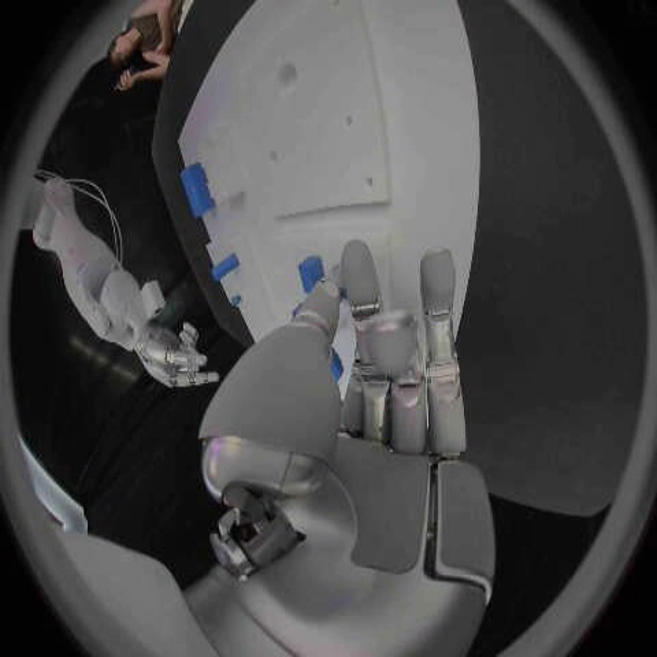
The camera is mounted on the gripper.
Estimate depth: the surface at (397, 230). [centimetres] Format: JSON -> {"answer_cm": 11.8}
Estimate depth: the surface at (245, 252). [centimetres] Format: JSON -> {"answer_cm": 21.5}
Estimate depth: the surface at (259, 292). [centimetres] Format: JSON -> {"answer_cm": 25.9}
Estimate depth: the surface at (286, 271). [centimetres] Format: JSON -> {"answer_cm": 20.0}
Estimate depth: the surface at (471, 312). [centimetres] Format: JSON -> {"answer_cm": 11.7}
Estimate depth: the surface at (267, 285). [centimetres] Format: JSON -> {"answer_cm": 24.0}
